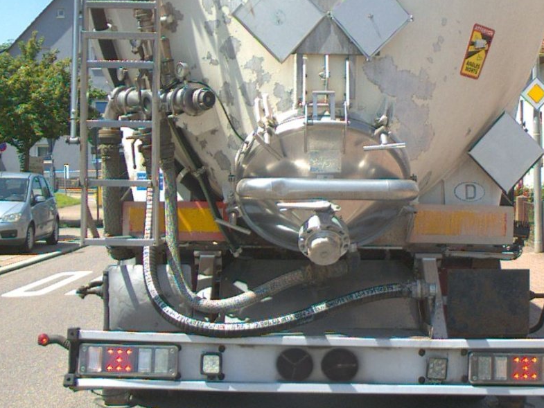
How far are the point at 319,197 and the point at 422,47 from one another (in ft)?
2.93

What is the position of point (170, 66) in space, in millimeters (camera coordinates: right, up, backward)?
(-473, 613, -5258)

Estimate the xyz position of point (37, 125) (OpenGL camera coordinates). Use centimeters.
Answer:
(-691, 220, -3326)

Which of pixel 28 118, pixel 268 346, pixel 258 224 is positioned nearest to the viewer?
pixel 268 346

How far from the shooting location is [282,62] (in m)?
5.17

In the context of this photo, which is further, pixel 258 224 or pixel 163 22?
pixel 258 224

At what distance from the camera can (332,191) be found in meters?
4.89

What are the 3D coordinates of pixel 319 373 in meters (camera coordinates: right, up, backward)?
(0.23, -0.76, -5.26)

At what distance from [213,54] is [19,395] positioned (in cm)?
362

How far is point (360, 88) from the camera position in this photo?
16.7ft

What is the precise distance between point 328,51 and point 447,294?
4.37 feet

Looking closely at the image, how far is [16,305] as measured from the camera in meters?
14.0

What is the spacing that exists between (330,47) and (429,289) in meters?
1.20

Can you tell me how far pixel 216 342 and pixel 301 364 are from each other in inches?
15.7

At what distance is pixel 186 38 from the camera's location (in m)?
5.39

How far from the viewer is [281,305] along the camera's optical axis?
568 centimetres

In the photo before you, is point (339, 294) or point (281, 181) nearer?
point (281, 181)

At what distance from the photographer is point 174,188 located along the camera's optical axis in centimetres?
552

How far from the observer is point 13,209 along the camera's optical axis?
22845mm

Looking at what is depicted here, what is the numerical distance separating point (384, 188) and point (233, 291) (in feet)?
3.93

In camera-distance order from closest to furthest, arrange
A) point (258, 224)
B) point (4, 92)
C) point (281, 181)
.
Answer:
point (281, 181), point (258, 224), point (4, 92)

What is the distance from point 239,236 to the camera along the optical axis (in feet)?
19.1

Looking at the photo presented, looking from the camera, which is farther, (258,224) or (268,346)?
(258,224)
